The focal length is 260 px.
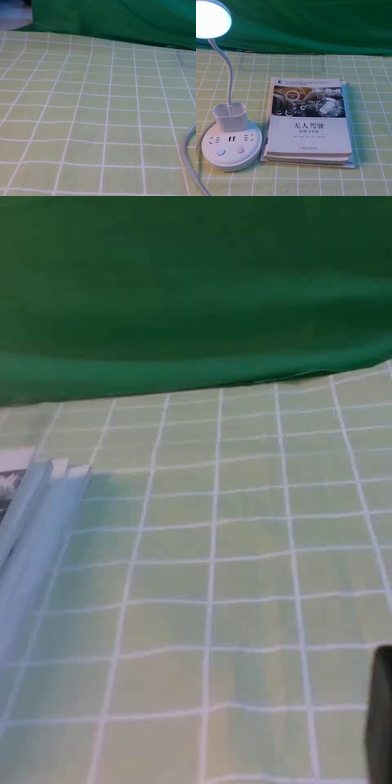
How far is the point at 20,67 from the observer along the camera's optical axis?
536 mm

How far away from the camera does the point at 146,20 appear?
0.61 metres

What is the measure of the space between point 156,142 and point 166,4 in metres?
0.35

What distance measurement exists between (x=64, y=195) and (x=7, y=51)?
39.2 cm

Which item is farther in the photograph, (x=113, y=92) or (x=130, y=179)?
(x=113, y=92)

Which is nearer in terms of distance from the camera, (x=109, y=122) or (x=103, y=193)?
(x=103, y=193)

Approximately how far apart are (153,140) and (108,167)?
79 mm

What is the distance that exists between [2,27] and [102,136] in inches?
20.73

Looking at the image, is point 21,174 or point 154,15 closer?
point 21,174

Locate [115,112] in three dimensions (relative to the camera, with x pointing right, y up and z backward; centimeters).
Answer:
(2.7, -2.2, -41.1)

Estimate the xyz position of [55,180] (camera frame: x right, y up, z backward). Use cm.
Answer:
(-4.7, -9.2, -30.3)

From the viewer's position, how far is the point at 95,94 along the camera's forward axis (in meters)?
0.45

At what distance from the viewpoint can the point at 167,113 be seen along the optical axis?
408 mm

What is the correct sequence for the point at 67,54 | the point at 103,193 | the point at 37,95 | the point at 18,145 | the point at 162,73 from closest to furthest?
the point at 103,193 < the point at 18,145 < the point at 37,95 < the point at 162,73 < the point at 67,54

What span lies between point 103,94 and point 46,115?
0.338 feet

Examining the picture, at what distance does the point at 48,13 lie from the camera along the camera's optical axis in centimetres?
63.5

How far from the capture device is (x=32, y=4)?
0.63 m

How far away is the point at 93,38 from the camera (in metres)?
0.64

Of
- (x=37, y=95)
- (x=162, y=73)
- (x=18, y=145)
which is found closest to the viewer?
(x=18, y=145)

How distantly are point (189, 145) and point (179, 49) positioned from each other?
13.49 inches

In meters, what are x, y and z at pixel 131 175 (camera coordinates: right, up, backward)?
(0.038, -0.090, -0.304)

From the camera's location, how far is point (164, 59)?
1.894 feet

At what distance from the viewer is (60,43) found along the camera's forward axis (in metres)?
0.61
